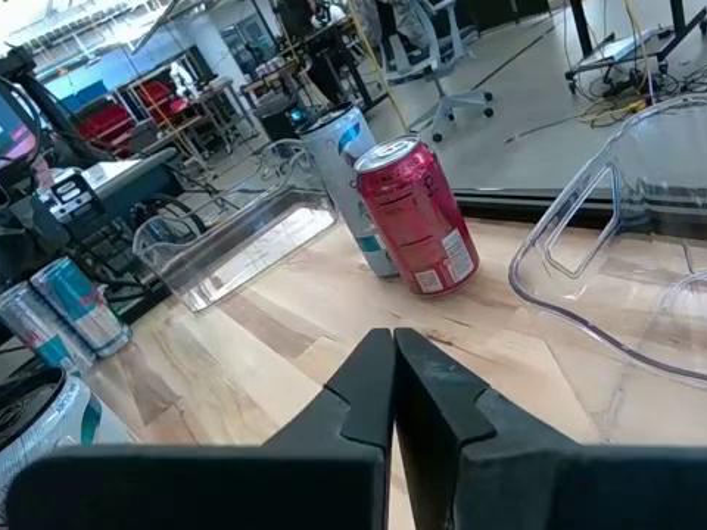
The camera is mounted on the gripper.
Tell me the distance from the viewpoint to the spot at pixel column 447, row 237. 37 cm
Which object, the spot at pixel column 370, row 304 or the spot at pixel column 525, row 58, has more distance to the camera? the spot at pixel column 525, row 58
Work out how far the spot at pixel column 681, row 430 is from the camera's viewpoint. 22 cm
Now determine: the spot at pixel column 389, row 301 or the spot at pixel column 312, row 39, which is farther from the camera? the spot at pixel column 312, row 39
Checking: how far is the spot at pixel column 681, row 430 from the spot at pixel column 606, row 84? 308 cm
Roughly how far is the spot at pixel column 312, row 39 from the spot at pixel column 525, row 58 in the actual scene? 184 cm
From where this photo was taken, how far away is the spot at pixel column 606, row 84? 277 cm
